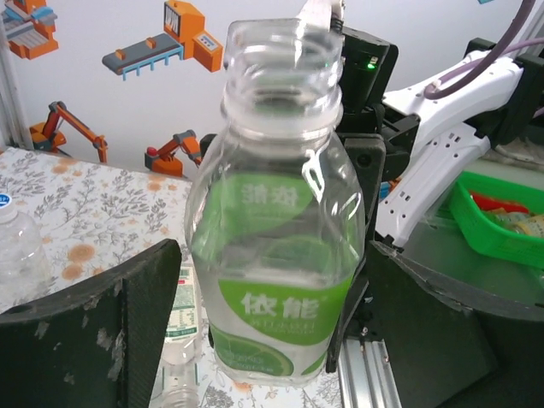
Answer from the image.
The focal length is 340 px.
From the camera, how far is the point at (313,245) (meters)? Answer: ~0.114 m
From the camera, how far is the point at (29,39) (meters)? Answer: ~0.660 m
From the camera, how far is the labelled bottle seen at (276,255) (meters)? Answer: ~0.114 m
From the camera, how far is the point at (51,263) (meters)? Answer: ~0.522 m
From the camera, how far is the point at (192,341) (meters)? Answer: ~0.414 m
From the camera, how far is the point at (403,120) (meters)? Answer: ~0.314 m
